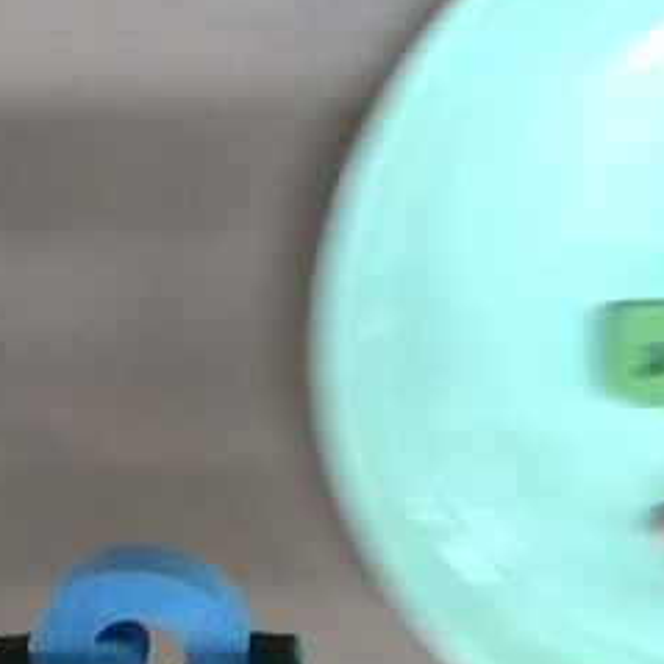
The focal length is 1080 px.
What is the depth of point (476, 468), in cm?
23.1
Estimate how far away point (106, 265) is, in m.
0.24
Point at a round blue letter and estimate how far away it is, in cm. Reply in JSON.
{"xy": [143, 662], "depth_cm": 14.6}
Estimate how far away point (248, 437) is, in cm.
24.4
